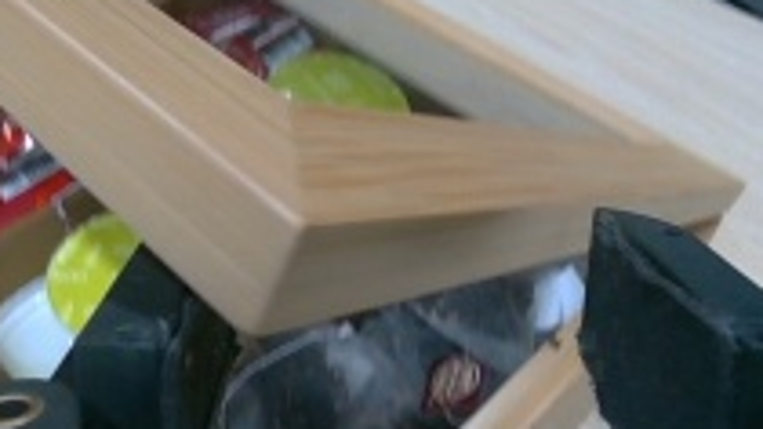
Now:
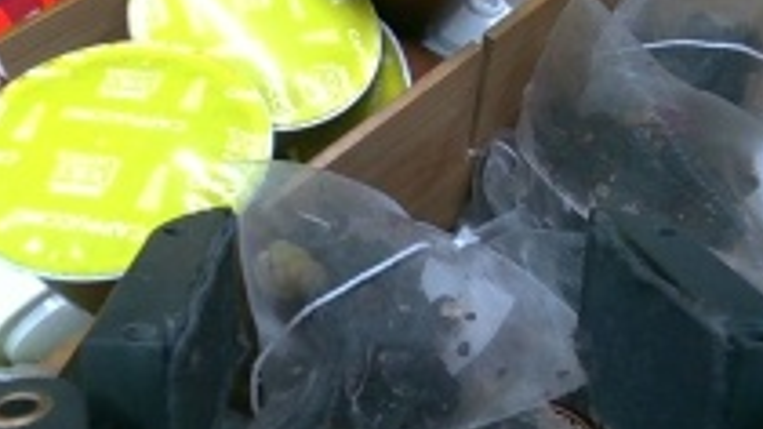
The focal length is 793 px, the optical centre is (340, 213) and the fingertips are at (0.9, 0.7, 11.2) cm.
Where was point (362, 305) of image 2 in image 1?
[287, 369]
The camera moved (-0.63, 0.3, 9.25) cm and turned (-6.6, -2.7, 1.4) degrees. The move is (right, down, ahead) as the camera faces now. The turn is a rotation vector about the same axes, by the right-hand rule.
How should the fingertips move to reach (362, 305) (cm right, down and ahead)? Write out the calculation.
Match in image 1: (287, 369)
Lens distortion: small
With the camera's turn undone = (287, 369) rotated by (6.6, 2.7, -1.4) degrees = (328, 276)
Disparity in x = 328 − 362 = -34 px
Pixels from centre = 328 − 340 = -12 px
Depth = (focal length × move right − pixels from centre × move ahead) / disparity = (793 × (-0.63) − (-12) × 9.25) / (-34) = (-499.59 − (-111)) / (-34) = -388.59 / (-34) = 11.4 cm
Right of the camera = (x − centre x) × depth / focal length = (362 − 340) × 11.4 / 793 = 0.3 cm
Down from the camera = (y − centre y) × depth / focal length = (305 − 213) × 11.4 / 793 = 1.3 cm
From the fingertips = (right, down, depth) − fingertips = (0.3, 1.3, 11.4) − (0.9, 0.7, 11.2) = (-0.6, 0.6, 0.2) cm
Would closing now pinch that exact spot? yes
